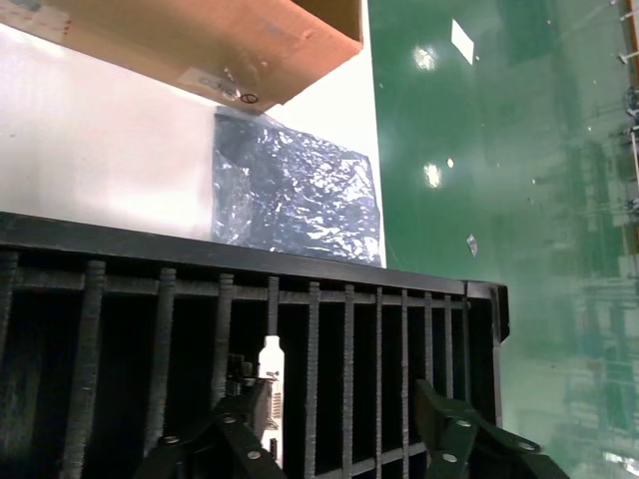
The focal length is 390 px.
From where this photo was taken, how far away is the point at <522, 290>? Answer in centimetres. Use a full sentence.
The estimated depth of the point at <522, 290> from the camera is 275.4 centimetres.
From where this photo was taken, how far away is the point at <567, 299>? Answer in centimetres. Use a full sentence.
The estimated depth of the point at <567, 299> from the camera is 341.5 centimetres.
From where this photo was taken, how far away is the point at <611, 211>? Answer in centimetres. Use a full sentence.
The estimated depth of the point at <611, 211> from the camera is 497.5 centimetres.
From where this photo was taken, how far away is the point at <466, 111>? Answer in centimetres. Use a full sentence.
The estimated depth of the point at <466, 111> from the camera is 241.9 centimetres.
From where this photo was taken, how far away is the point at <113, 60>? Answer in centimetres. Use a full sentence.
The estimated depth of the point at <113, 60> from the camera is 33.9 centimetres.
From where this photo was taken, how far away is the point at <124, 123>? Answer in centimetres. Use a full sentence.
The estimated depth of the point at <124, 123> from the camera is 34.5 centimetres.
